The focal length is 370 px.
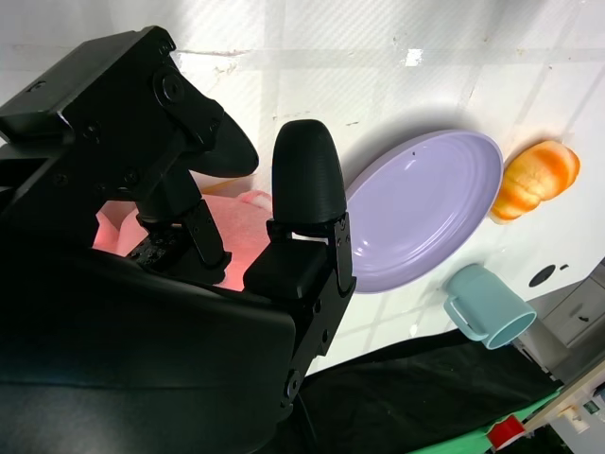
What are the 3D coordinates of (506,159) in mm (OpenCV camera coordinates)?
(214, -75, 393)

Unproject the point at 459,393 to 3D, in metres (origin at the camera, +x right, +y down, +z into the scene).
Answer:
(0.388, 0.411, 0.926)

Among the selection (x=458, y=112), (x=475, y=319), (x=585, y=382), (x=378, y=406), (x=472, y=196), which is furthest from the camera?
(x=585, y=382)

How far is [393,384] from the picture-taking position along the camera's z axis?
90.1 cm

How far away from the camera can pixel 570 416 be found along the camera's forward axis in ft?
6.624

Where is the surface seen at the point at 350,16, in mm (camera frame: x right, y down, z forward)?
(29, -137, 238)

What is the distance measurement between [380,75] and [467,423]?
0.904 m

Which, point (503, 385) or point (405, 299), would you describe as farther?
point (503, 385)

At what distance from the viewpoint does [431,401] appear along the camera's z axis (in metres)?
0.896

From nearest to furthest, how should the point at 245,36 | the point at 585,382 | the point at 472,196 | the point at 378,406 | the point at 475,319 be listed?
the point at 245,36 → the point at 472,196 → the point at 475,319 → the point at 378,406 → the point at 585,382

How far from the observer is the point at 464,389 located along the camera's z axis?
937 mm

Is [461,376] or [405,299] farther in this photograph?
[461,376]

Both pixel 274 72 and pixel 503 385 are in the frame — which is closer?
pixel 274 72

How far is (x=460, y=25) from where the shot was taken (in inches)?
10.61

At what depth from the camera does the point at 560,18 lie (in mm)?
301

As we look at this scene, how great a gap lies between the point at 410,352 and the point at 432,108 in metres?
0.793

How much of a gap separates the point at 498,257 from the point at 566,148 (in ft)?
0.684

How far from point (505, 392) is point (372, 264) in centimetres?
81.2

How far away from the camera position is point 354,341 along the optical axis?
0.552 m

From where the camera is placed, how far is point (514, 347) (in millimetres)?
1059

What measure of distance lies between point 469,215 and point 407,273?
95 mm

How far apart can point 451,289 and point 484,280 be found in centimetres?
4.6

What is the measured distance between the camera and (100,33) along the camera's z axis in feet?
0.625
